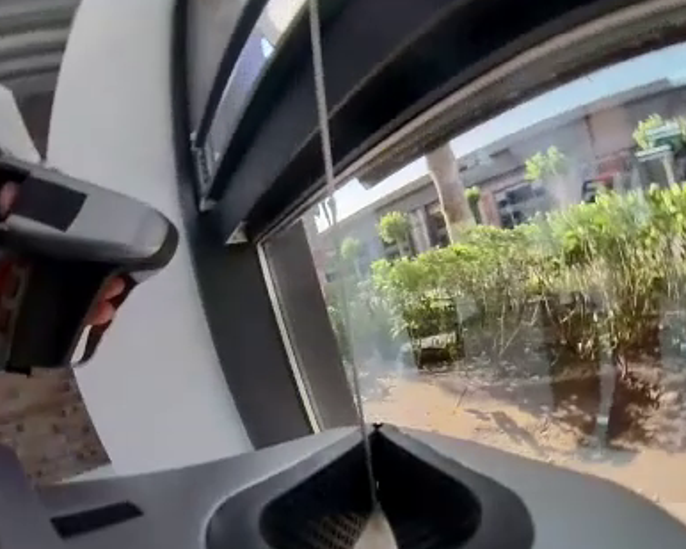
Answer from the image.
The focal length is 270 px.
Query: Does the camera see the surface at (173, 96) at a greater distance than the surface at (246, 217)?
[A] No
[B] Yes
Result: B
Query: Is the surface at (153, 233) or is the surface at (198, 258) the farther one from the camera?
[A] the surface at (153, 233)
[B] the surface at (198, 258)
Result: B
Query: Can you estimate how far the surface at (246, 217) is from the surface at (198, 258)?
[A] 17.8 centimetres
[B] 27.9 centimetres
Result: A
Query: Give the depth of the surface at (199, 77) relative to the camera.
[A] 72.5 centimetres
[B] 45.3 centimetres
Result: B
